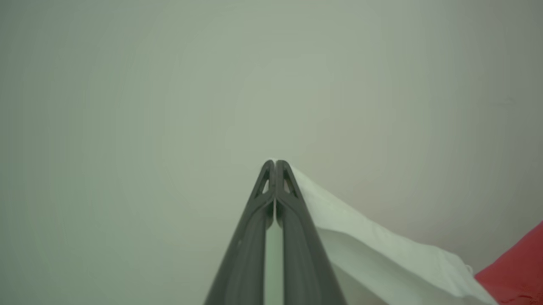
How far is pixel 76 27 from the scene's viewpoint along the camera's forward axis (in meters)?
0.280

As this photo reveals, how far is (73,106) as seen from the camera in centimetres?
29.2

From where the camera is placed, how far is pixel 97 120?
0.991 ft

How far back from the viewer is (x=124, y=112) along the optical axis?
0.310 metres

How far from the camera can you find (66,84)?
11.31 inches

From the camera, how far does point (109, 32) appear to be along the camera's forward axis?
0.291 metres

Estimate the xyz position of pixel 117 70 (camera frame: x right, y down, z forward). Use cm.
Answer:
(-22.8, -11.5, 30.1)

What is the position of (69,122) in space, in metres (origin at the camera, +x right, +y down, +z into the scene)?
(-0.297, -0.038, 0.293)

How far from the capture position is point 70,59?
28.5 cm

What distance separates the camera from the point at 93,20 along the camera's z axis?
28.4 cm

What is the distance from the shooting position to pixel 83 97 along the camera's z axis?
0.965 ft
